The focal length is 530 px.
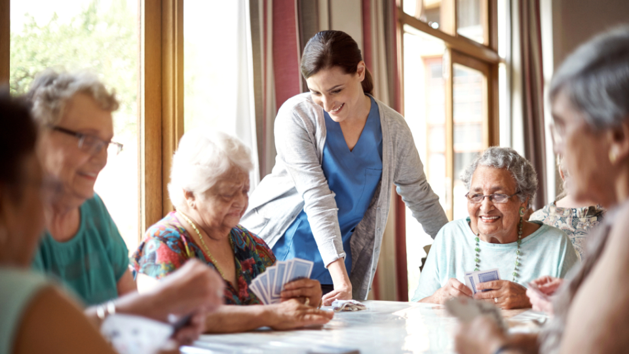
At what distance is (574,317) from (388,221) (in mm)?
3047

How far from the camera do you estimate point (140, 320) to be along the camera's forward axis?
963mm

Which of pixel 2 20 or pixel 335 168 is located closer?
pixel 2 20

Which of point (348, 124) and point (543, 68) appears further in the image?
point (543, 68)

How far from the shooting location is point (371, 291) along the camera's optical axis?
3740 millimetres

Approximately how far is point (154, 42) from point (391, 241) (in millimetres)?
2191

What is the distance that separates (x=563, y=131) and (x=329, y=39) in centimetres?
136

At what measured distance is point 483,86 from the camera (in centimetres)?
595

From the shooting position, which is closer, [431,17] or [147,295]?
[147,295]

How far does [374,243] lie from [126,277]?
1254mm

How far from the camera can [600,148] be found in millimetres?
846

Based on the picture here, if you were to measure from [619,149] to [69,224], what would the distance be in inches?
49.5

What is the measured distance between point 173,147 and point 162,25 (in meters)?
0.61

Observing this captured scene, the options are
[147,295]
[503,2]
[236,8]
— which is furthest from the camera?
[503,2]

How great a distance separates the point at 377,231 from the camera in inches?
96.7

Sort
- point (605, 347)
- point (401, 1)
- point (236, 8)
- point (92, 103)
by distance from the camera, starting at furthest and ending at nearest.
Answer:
point (401, 1) → point (236, 8) → point (92, 103) → point (605, 347)

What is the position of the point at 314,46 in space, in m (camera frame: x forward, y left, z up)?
(2.16, 0.00, 0.53)

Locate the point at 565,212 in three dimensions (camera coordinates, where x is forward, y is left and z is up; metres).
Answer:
(2.88, -1.38, -0.19)

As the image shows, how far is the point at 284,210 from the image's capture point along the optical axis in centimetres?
234

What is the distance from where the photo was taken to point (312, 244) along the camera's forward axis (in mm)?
2371

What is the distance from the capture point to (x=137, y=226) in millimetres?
2584

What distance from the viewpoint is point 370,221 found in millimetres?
2473

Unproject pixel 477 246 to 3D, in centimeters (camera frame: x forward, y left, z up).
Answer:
(230, -71, -31)
